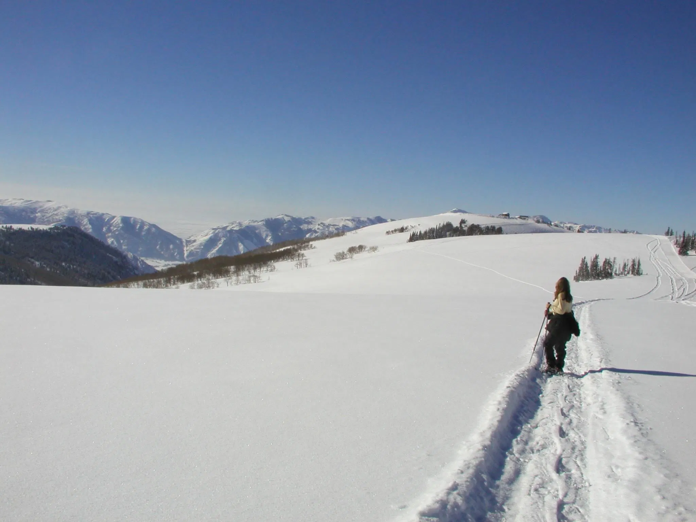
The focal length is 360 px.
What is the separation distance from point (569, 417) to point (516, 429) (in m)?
1.01

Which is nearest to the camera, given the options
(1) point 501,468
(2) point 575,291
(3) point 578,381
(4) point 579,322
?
(1) point 501,468

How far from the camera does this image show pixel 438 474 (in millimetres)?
3270

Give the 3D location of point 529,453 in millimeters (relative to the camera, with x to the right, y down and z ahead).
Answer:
(1964, 2077, 3904)

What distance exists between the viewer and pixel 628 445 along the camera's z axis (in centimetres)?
397

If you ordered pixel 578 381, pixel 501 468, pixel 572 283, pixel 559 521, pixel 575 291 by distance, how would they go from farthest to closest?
pixel 572 283 > pixel 575 291 > pixel 578 381 > pixel 501 468 > pixel 559 521

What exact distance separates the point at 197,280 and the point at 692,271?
70.3m

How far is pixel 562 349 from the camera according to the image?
258 inches

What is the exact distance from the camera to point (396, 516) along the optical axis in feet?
8.88

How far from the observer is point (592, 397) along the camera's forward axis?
17.7 feet

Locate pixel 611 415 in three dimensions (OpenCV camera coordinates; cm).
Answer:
(346, 203, 475)

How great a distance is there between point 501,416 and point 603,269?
3855cm

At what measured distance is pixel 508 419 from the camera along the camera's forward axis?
455cm

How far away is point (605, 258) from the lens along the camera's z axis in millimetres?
41844

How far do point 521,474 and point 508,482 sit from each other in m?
0.23

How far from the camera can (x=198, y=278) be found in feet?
229

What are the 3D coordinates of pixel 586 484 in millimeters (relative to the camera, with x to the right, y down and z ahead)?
(2234, 2097, 3391)

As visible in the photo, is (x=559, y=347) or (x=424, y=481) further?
(x=559, y=347)

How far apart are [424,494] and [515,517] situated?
0.74 meters

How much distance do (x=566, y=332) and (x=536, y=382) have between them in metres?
1.31

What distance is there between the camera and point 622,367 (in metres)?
6.64

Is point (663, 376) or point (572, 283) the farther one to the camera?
point (572, 283)

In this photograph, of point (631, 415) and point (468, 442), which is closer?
point (468, 442)
